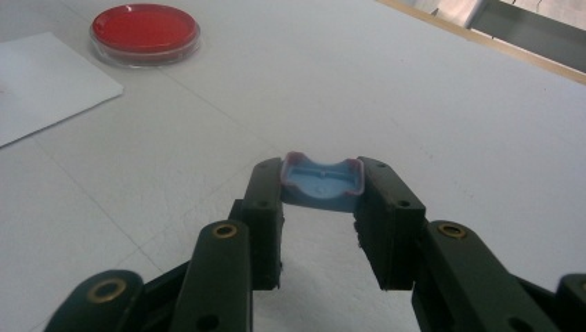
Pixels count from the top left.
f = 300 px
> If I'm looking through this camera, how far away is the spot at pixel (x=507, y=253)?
16.0 centimetres
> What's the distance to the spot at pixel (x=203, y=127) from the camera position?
19.0 centimetres
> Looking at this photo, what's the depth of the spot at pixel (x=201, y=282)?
4.8 centimetres
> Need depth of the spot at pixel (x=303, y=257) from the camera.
14.2 centimetres
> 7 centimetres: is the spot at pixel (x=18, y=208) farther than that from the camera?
yes
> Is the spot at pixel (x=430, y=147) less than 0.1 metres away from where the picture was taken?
no
